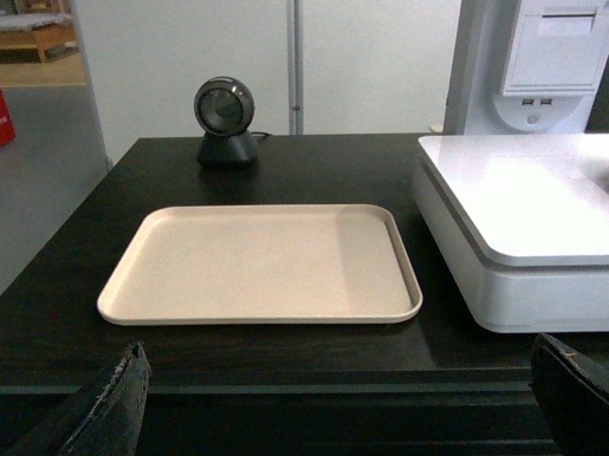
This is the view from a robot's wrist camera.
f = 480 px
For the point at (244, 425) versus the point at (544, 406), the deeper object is the point at (244, 425).
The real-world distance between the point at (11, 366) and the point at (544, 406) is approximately 41.6 centimetres.
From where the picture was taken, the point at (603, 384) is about 8.1 centimetres away.
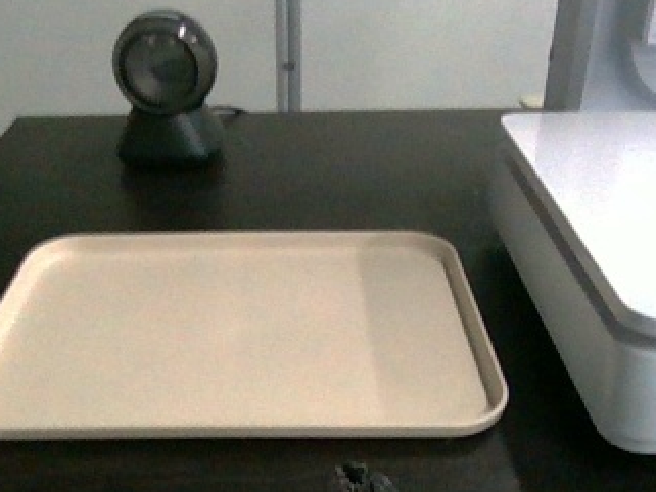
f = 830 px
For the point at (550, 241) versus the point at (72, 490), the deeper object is the point at (550, 241).
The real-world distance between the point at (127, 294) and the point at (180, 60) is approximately 25.9 centimetres.
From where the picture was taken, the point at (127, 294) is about 55.0 centimetres away.
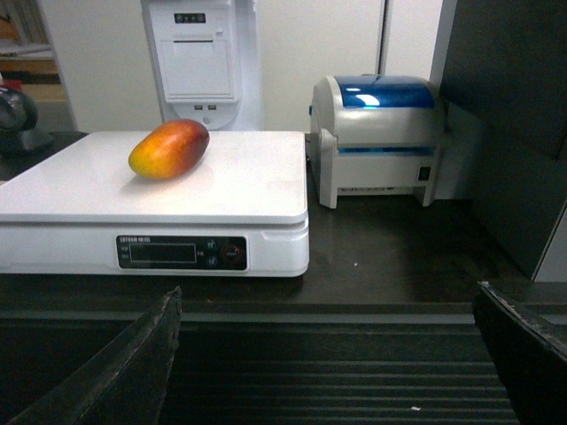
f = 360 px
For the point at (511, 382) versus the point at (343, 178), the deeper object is the point at (343, 178).
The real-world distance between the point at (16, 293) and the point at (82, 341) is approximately 8.4 centimetres.
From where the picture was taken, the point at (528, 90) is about 30.1 centimetres away.
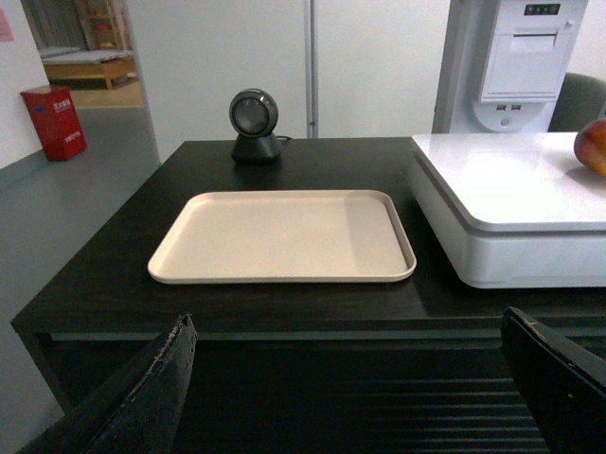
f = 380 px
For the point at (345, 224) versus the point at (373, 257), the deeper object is the point at (345, 224).
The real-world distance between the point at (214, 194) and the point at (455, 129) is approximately 42.1 centimetres.
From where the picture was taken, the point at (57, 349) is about 39.4 centimetres away.
